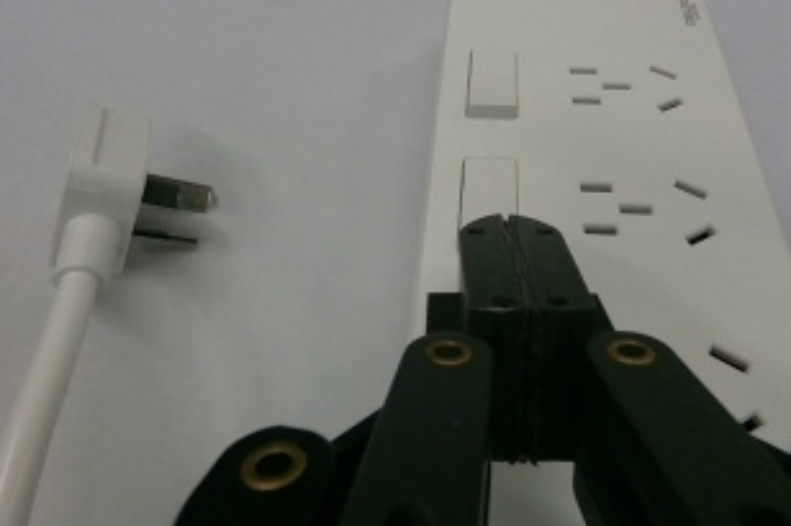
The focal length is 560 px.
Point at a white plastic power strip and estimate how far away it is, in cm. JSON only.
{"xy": [594, 162], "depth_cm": 14.2}
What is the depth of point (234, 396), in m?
0.13
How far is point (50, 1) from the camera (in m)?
0.23
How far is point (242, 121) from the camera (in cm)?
18.8
